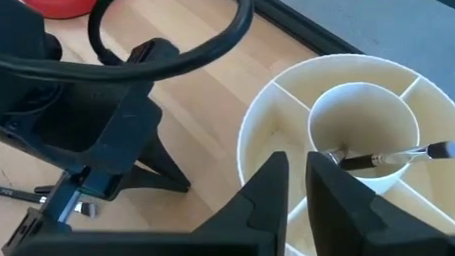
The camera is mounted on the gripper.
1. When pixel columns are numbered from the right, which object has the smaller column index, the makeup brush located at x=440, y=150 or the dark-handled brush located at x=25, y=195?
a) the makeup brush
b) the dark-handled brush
a
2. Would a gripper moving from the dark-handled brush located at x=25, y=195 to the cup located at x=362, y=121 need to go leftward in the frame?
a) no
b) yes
a
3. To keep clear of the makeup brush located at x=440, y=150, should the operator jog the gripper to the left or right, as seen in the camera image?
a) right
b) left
b
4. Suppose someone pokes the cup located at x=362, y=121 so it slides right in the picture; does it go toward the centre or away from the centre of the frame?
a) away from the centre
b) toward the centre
a
